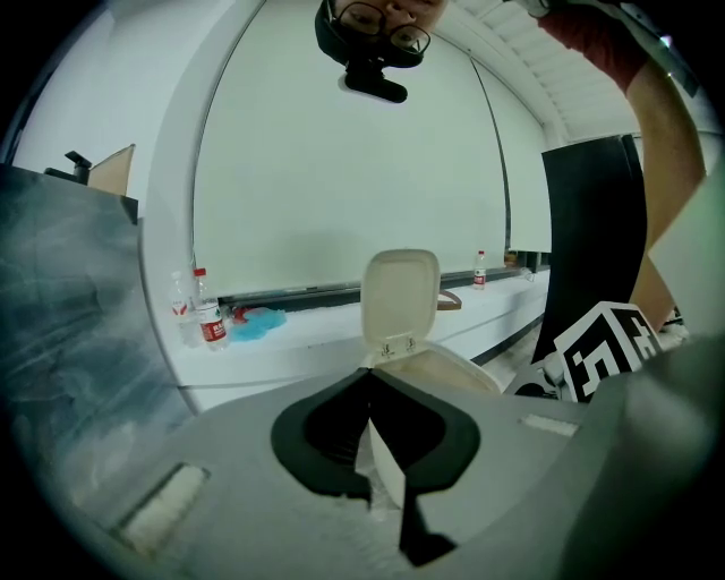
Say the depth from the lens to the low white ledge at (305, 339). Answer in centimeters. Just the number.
46.8
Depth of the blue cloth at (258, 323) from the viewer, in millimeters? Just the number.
511
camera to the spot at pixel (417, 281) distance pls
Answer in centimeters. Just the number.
36.4
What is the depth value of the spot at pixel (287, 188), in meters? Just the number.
0.524
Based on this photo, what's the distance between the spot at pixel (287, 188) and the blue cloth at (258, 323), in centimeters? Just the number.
47.5
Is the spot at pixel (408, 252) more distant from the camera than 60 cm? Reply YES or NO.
NO
